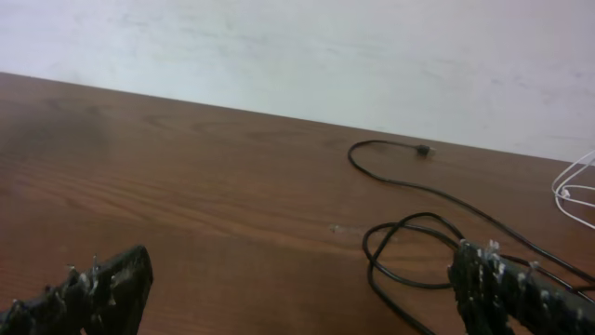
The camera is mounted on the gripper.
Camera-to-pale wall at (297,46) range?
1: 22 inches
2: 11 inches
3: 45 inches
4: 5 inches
1
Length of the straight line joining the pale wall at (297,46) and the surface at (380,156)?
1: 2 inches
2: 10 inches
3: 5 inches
2
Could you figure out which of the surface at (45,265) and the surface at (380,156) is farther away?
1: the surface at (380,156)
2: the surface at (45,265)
1
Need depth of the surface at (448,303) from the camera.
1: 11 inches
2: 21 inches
1
